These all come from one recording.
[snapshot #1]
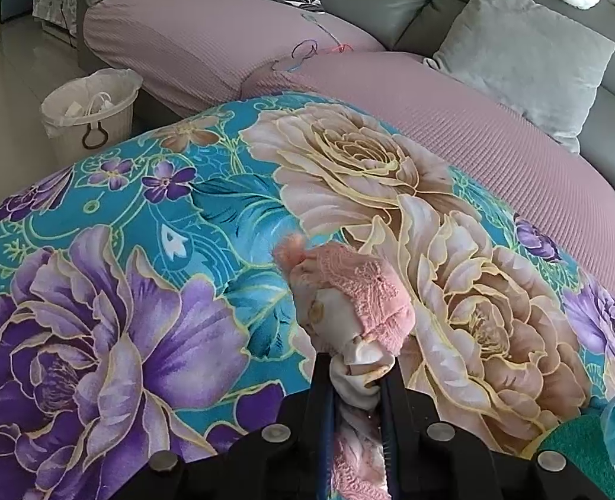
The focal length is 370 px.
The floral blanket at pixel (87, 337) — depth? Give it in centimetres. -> 17.7
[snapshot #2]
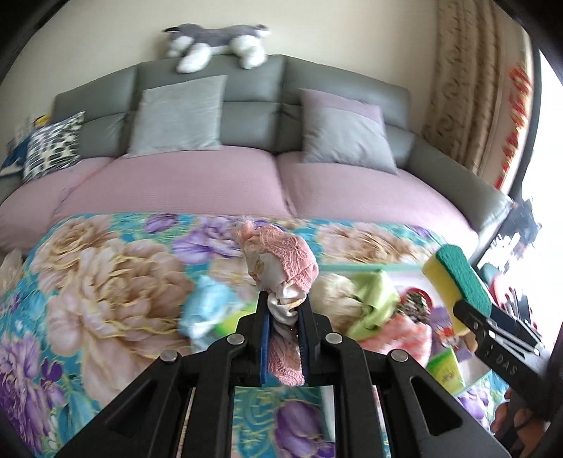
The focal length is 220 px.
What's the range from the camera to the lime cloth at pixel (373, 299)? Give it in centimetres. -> 23.5
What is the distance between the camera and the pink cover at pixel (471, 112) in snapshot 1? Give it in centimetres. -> 56.5
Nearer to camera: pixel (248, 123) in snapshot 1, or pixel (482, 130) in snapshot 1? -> pixel (248, 123) in snapshot 1
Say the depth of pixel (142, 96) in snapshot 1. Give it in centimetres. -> 74.1
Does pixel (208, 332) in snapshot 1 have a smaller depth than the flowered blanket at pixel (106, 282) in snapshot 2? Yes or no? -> Yes
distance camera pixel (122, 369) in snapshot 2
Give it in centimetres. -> 16.9
